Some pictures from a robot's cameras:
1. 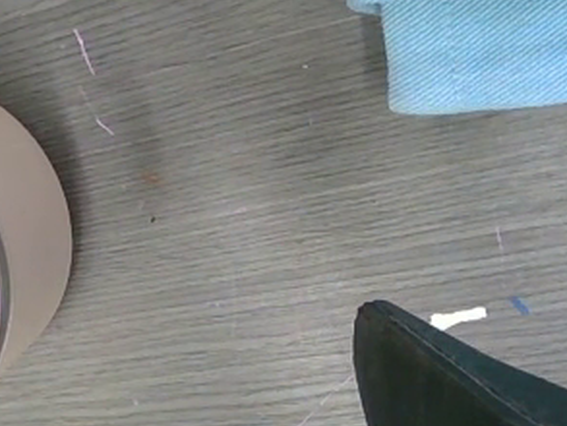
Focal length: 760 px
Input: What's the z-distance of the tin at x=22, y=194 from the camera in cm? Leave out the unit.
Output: 22.4
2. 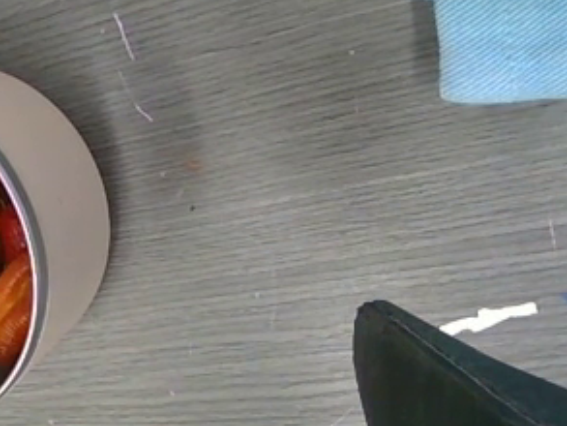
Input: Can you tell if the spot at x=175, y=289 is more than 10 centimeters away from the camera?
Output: yes
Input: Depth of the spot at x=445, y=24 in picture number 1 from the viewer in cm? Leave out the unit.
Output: 20.9
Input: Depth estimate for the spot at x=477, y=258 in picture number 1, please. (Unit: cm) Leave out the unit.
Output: 25.5
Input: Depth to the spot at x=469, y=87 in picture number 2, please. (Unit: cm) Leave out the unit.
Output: 20.7
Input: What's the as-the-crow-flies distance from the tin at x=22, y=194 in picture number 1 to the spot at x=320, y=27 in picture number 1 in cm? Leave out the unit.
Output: 10.6
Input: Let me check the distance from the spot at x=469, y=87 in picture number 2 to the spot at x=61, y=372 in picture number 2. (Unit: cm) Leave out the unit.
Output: 18.1
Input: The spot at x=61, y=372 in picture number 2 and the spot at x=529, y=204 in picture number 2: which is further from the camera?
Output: spot at x=61, y=372 in picture number 2
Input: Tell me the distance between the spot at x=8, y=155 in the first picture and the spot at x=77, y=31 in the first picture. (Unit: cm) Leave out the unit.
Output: 5.4
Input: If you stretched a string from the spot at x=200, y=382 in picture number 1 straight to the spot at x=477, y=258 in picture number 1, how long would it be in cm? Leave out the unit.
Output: 10.4
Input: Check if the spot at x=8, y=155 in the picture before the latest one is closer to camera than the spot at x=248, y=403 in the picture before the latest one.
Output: yes
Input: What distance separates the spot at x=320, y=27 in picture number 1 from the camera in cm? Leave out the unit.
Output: 24.5
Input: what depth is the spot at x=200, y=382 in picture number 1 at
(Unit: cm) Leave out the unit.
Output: 27.7
